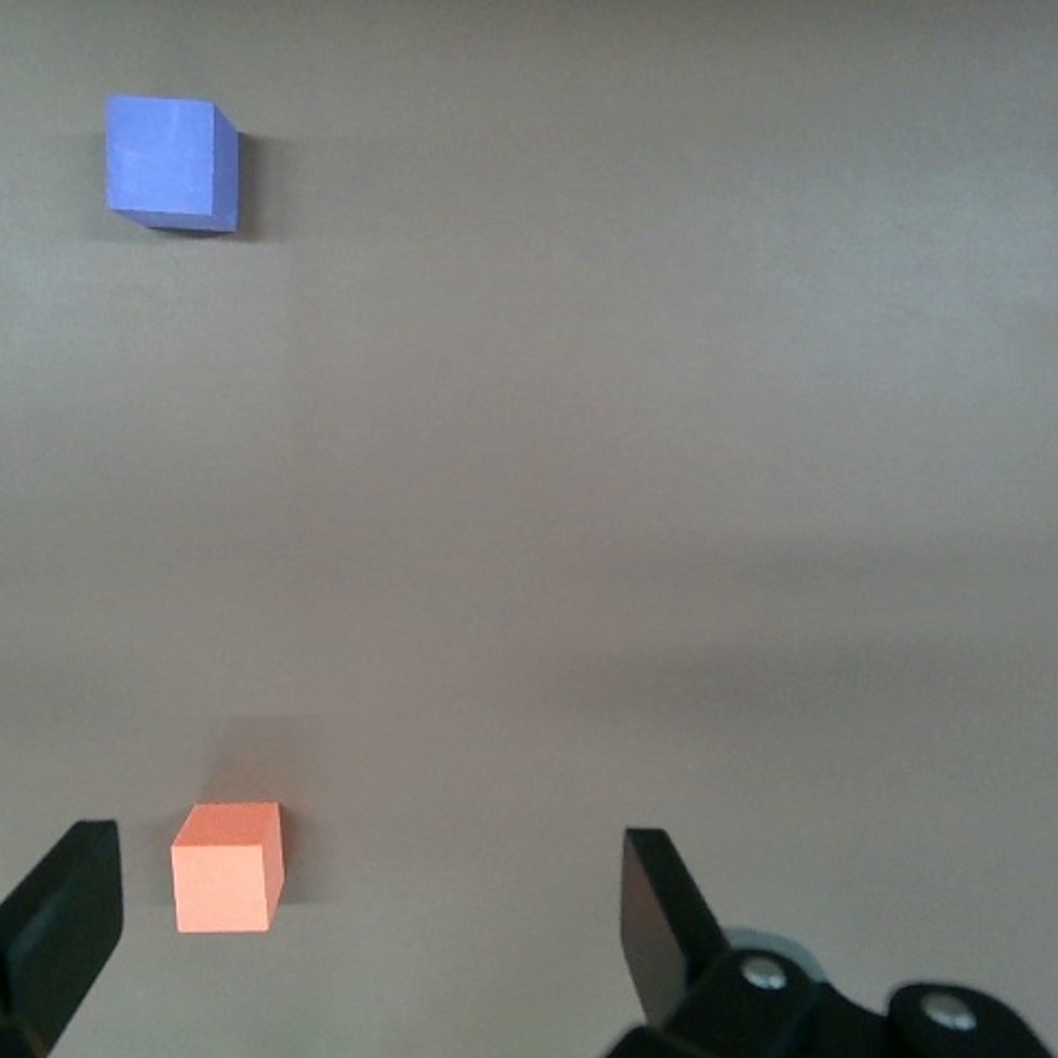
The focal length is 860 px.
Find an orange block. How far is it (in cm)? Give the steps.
Location: (225, 865)
Edge pixels: (228, 803), (228, 933)
Apparent size = 933 − 803 = 130 px
True size ≈ 8.4 cm
Depth = focal length × true size ÷ apparent size = 860 × 8.4 ÷ 130 = 55.6 cm
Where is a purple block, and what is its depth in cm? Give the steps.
Location: (173, 166)
Edge pixels: (106, 164), (239, 164)
Apparent size = 239 − 106 = 133 px
True size ≈ 7.6 cm
Depth = focal length × true size ÷ apparent size = 860 × 7.6 ÷ 133 = 49.1 cm
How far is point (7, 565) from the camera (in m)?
0.572
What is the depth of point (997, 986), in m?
0.634
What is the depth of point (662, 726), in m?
0.595
